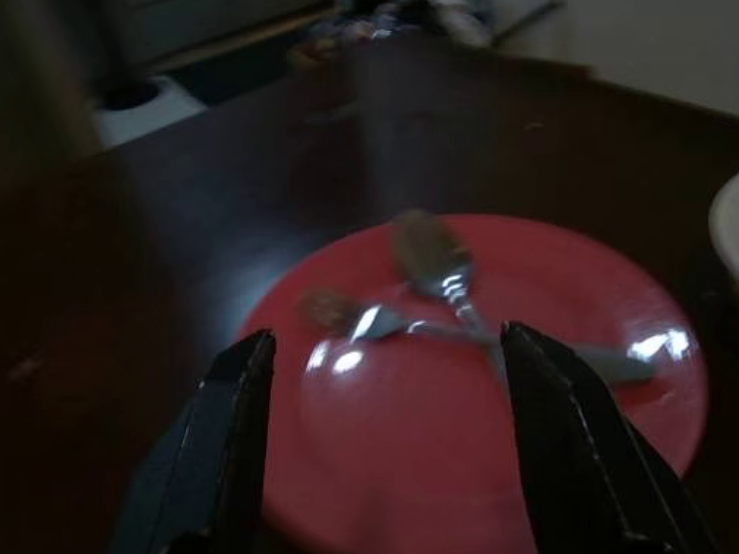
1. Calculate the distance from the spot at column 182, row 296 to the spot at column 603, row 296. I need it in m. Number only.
0.233
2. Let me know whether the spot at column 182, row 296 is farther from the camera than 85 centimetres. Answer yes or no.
no
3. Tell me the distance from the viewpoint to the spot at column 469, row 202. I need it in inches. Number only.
16.1
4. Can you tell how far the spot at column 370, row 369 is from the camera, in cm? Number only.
28.2
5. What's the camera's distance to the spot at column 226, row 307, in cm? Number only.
33.7
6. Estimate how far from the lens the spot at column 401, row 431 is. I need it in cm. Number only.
25.3
